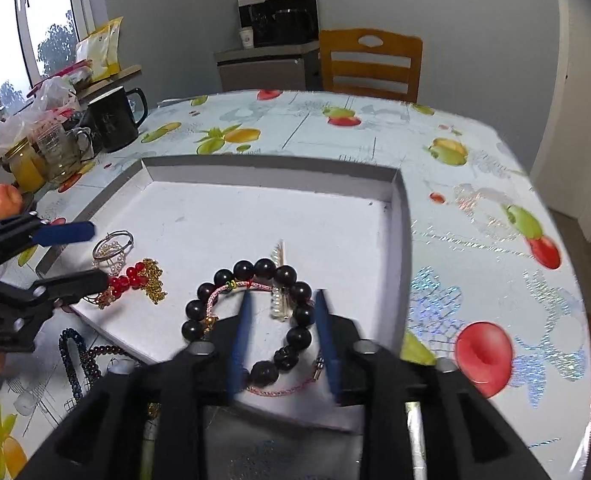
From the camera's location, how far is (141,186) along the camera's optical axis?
279 mm

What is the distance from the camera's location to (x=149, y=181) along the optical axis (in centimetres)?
28.8

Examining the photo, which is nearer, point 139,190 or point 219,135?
point 139,190

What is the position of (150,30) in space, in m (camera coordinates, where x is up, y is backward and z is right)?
(0.986, -0.792, -0.661)

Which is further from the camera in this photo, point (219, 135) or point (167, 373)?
point (219, 135)

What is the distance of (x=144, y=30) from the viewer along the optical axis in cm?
76.1

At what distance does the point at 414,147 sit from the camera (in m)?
0.31

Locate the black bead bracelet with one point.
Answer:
[249, 317]

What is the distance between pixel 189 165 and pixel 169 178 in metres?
0.04

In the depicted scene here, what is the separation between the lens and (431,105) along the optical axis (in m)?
1.04

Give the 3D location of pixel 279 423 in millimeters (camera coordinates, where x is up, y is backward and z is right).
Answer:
(-99, -116, -7)

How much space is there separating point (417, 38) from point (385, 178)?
94.3 centimetres

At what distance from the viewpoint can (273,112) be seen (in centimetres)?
41.7

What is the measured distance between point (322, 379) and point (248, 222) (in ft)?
0.47

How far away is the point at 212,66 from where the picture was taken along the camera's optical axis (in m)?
1.28

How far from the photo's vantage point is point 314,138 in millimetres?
332

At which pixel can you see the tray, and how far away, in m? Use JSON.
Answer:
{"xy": [275, 173], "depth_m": 0.238}

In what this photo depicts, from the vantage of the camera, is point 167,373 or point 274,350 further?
point 274,350

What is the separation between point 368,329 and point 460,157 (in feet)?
0.91
